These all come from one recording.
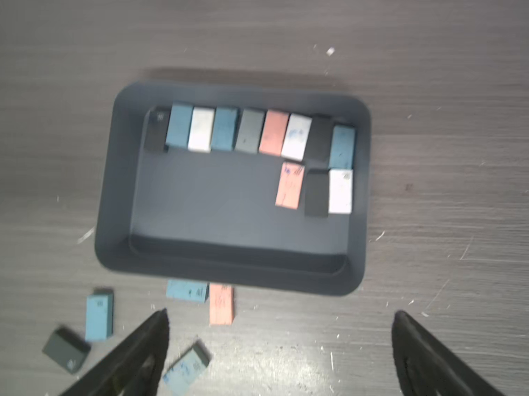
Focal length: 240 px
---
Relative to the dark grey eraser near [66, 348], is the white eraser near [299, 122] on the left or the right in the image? right
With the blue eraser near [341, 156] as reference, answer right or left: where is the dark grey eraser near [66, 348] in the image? left
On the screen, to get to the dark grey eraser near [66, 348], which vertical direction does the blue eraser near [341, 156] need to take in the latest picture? down
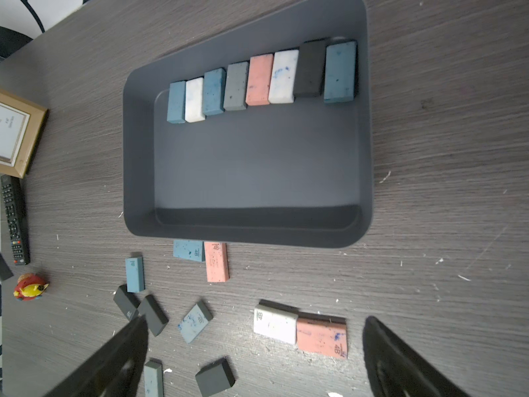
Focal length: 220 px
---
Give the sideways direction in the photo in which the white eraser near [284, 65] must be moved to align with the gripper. left
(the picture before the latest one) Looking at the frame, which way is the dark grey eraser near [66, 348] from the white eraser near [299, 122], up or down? down
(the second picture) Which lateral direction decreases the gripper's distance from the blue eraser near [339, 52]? right
